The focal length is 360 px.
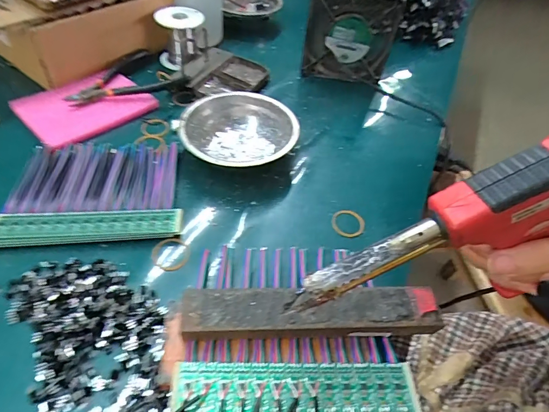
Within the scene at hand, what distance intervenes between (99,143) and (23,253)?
148 mm

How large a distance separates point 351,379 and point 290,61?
49.1cm

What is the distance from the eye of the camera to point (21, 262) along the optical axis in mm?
302

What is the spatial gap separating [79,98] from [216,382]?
0.387 m

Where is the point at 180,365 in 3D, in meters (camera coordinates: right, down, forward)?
(-0.065, 0.110, 0.244)

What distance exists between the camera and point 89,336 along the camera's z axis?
10.30 inches

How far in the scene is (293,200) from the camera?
37.8cm

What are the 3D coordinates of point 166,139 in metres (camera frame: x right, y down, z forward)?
(-0.131, -0.080, 0.428)

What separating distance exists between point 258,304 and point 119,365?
4.28 inches

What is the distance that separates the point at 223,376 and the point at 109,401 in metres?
0.079

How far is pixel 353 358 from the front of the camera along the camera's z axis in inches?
10.35

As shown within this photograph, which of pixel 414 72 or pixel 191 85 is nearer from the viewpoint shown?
pixel 191 85

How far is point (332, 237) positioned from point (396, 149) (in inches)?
6.62

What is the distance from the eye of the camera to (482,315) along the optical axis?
0.377m

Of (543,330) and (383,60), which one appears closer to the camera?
(543,330)

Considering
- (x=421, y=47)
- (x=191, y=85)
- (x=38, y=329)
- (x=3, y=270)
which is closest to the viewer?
(x=38, y=329)

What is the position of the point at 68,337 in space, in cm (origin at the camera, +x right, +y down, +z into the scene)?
(-15.2, 9.7, 25.8)

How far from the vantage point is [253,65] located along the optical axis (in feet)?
1.743

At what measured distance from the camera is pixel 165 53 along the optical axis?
1.776 ft

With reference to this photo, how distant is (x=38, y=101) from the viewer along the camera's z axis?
439mm

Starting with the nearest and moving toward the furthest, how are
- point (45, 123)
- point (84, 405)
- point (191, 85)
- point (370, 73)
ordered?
point (84, 405) < point (45, 123) < point (191, 85) < point (370, 73)

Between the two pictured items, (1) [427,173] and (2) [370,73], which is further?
(2) [370,73]

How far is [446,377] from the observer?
0.336 meters
